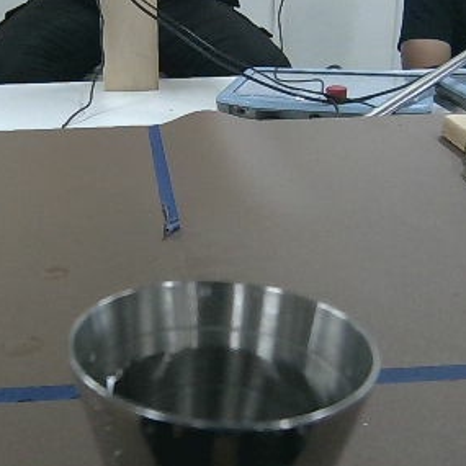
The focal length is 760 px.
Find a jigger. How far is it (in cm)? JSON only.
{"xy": [223, 389], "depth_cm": 19.3}
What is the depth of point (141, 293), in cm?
21.0
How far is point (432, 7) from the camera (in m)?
1.54
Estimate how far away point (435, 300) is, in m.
0.37
